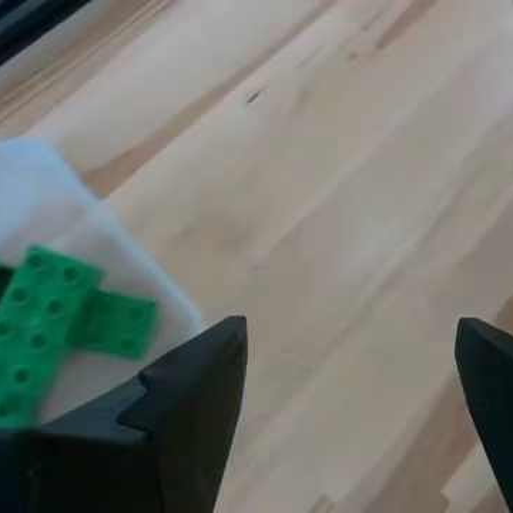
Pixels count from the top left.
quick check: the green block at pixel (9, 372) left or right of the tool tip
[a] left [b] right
a
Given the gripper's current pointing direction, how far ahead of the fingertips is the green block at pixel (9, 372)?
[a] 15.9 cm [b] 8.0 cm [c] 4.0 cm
b
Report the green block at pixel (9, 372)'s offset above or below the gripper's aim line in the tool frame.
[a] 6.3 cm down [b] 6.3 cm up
a
